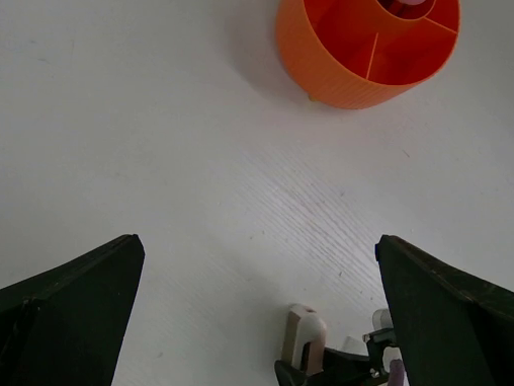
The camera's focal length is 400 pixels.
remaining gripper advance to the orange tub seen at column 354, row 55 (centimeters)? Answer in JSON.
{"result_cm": 23.2}
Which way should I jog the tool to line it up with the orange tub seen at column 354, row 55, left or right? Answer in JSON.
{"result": "right"}
